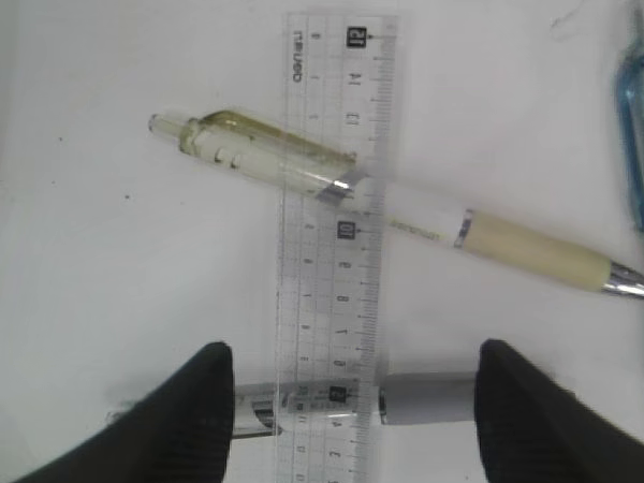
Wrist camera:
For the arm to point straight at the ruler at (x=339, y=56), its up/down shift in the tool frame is 7 cm up.
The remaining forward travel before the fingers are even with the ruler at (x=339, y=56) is 5 cm.
